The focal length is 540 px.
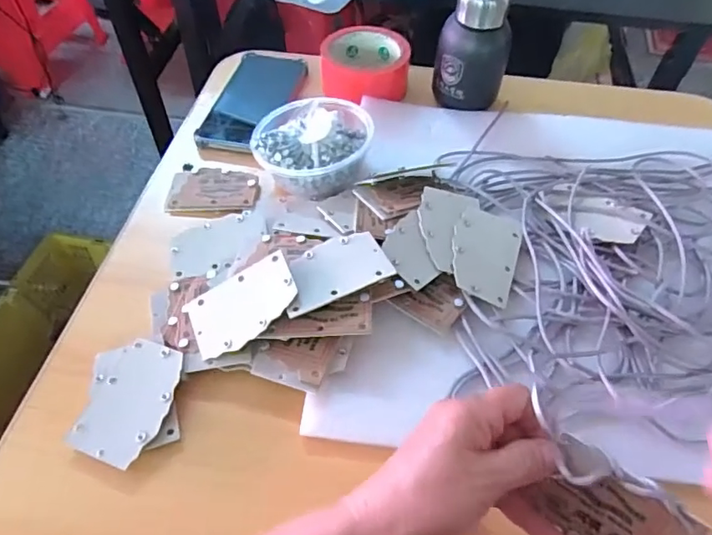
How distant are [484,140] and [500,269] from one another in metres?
0.19

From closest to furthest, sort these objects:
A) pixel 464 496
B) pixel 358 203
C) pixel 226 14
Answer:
pixel 464 496
pixel 358 203
pixel 226 14

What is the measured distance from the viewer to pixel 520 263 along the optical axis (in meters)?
0.44

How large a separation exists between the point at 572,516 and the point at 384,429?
0.13 metres

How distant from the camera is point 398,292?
415mm

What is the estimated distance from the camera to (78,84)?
1.74 meters

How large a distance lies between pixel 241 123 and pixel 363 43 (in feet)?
0.58

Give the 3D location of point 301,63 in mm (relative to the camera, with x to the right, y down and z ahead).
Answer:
(-65, -243, 646)

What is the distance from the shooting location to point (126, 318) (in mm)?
426

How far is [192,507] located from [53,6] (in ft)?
6.72

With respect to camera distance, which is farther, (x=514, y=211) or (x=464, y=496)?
(x=514, y=211)

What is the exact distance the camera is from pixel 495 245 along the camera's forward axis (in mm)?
447

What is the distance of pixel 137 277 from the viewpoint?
1.479 feet

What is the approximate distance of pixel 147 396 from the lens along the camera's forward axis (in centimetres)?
37.7

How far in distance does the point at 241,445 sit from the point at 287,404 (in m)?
0.04

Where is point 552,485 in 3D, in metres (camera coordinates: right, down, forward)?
(0.111, 0.123, 0.307)

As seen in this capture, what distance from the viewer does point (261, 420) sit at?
0.38 metres

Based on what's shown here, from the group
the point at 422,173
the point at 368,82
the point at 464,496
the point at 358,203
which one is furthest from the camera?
the point at 368,82

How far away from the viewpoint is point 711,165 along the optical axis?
0.53m

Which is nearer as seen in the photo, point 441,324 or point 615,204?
point 441,324

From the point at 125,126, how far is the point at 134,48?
86.3 cm

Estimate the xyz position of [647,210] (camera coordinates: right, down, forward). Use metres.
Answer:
(0.253, -0.050, 0.471)

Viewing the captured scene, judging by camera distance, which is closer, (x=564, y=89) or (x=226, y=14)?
(x=564, y=89)
